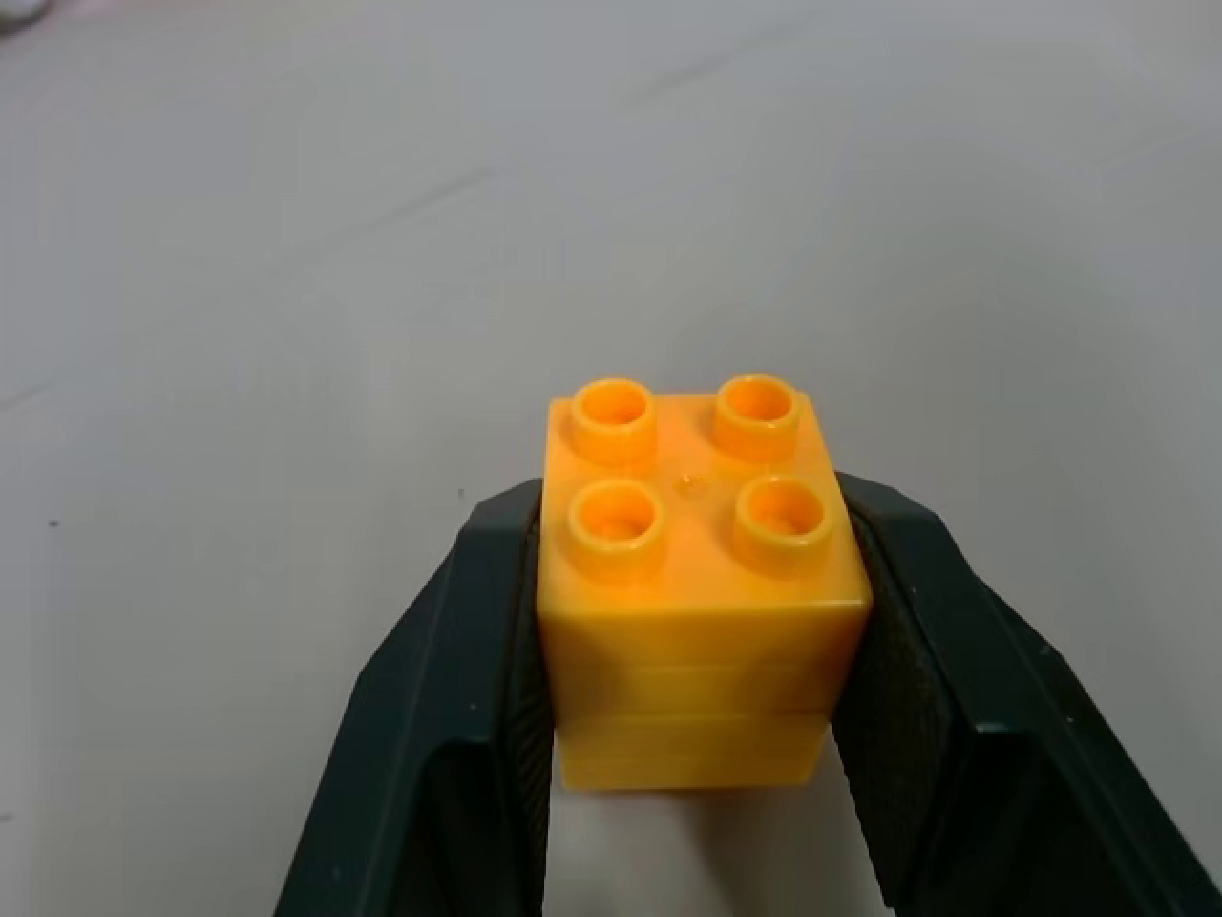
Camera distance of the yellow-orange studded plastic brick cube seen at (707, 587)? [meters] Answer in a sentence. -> The distance from the camera to the yellow-orange studded plastic brick cube seen at (707, 587) is 0.070 m.
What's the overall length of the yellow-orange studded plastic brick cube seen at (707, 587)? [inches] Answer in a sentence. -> Judging from the image, the yellow-orange studded plastic brick cube seen at (707, 587) is about 2.0 in long.
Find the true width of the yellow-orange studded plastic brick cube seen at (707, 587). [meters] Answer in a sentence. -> The real width of the yellow-orange studded plastic brick cube seen at (707, 587) is roughly 0.031 m.
